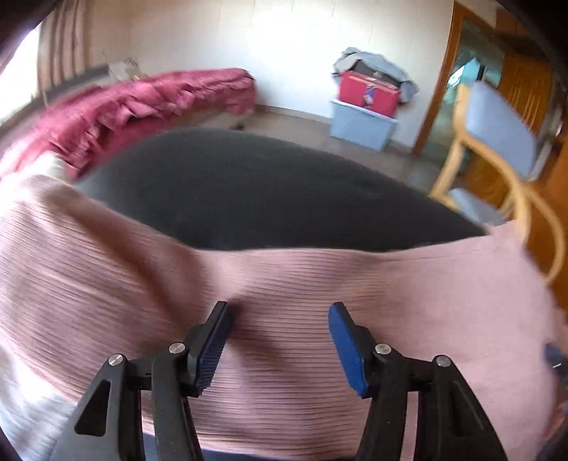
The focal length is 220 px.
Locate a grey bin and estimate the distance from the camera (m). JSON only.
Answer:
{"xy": [361, 127], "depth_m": 1.586}

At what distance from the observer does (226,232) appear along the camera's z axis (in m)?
0.20

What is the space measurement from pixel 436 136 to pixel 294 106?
1.85 metres

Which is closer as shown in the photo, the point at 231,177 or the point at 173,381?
the point at 173,381

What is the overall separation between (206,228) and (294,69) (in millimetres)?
2246

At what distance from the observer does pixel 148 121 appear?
0.62 meters

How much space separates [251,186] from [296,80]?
216.0cm

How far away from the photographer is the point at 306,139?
1.76 meters

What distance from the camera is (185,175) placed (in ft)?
0.85

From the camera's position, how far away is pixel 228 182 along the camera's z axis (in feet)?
0.82

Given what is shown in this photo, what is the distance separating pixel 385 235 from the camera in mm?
211

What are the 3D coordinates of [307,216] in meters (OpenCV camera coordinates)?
(0.028, -0.031, 0.219)

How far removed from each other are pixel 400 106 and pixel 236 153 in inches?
88.01

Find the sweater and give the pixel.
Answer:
(284, 277)

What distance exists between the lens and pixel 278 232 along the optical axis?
0.20 metres

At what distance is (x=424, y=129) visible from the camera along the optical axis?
1.71m

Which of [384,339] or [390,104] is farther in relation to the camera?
[390,104]

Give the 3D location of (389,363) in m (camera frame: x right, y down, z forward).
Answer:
(0.039, 0.042, 0.064)
